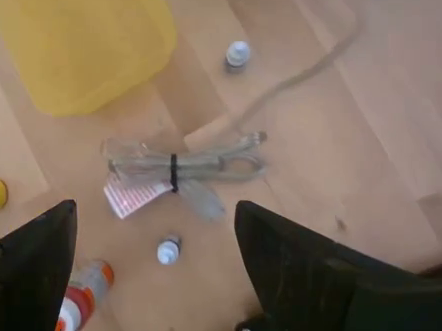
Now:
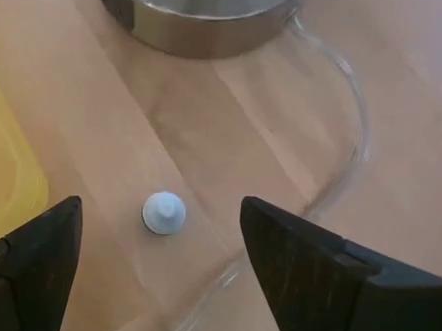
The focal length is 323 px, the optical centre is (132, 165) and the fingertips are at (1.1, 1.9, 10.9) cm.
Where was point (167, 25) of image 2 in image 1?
out of view
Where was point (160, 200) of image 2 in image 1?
[237, 45]
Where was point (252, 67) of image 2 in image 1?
out of view
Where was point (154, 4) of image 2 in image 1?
out of view
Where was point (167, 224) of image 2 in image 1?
[240, 60]
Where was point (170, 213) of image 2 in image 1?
[242, 52]
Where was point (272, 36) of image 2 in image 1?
out of view
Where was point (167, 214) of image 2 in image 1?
[240, 53]
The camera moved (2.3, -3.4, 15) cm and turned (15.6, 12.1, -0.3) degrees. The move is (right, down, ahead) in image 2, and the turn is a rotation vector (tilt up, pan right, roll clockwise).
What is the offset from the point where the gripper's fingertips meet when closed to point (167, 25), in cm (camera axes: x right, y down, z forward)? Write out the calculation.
In image 1: out of view, so can't triangulate
Estimated depth ≈ 16.3 cm
Right of the camera = (x − centre x) × depth ÷ focal length = (167 − 132) × 16.3 ÷ 323 = 1.8 cm
Down from the camera = (y − centre y) × depth ÷ focal length = (25 − 165) × 16.3 ÷ 323 = -7.1 cm
From the fingertips = (right, down, depth) − fingertips = (1.8, -7.1, 16.3) − (1.1, 1.9, 10.9) = (0.7, -9.0, 5.4) cm
Between the fingers? no
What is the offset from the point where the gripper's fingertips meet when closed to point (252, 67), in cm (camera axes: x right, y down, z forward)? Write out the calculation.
In image 1: out of view, so can't triangulate
Estimated depth ≈ 18.1 cm
Right of the camera = (x − centre x) × depth ÷ focal length = (252 − 132) × 18.1 ÷ 323 = 6.7 cm
Down from the camera = (y − centre y) × depth ÷ focal length = (67 − 165) × 18.1 ÷ 323 = -5.5 cm
From the fingertips = (right, down, depth) − fingertips = (6.7, -5.5, 18.1) − (1.1, 1.9, 10.9) = (5.6, -7.4, 7.2) cm
Between the fingers? no
